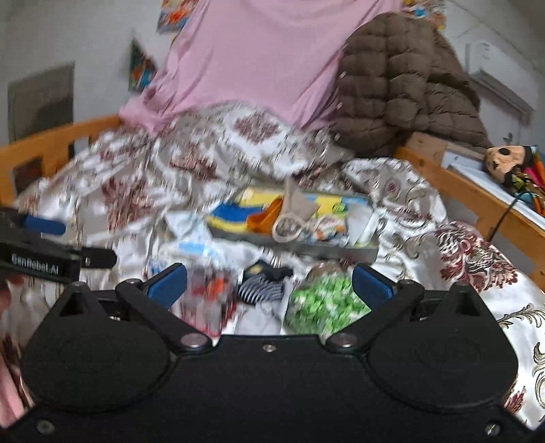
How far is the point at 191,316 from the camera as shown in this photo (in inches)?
13.81

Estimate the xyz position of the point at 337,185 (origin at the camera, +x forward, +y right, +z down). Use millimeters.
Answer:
(848, 199, -114)

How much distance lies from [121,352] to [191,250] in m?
0.383

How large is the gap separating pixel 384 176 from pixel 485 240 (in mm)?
391

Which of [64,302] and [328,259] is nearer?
[64,302]

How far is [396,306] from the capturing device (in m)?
0.074

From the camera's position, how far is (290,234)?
51.8 centimetres

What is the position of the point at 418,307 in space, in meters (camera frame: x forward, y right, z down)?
(0.079, 0.050, 0.032)

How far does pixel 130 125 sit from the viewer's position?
0.953 m

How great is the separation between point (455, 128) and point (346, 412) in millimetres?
1072

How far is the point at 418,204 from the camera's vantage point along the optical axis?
0.542m

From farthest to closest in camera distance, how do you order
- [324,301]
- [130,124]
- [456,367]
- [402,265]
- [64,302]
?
[130,124] → [402,265] → [324,301] → [64,302] → [456,367]

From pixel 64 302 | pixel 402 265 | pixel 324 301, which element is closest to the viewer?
pixel 64 302

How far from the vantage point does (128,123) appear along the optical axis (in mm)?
949

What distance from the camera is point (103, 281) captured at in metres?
0.333

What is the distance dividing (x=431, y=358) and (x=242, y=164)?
82.9 cm

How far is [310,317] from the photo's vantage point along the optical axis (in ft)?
1.085

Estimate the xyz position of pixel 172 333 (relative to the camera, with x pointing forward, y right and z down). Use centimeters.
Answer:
(6.0, -2.8, 3.1)

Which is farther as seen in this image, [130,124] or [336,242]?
[130,124]

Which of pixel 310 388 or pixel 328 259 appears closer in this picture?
pixel 310 388

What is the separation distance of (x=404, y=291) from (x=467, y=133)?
105.7cm

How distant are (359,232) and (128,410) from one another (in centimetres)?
54.1

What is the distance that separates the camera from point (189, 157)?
79.8 centimetres
